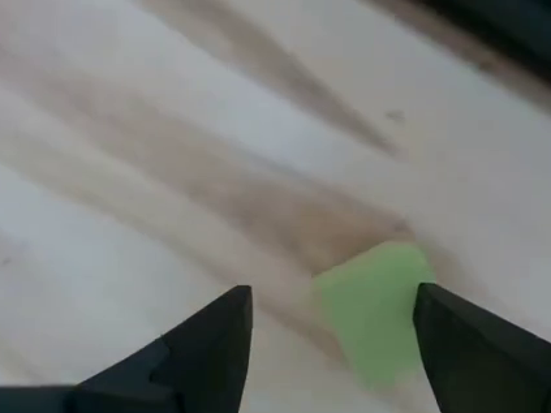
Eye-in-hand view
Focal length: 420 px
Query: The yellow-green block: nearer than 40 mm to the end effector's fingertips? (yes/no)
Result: Yes.
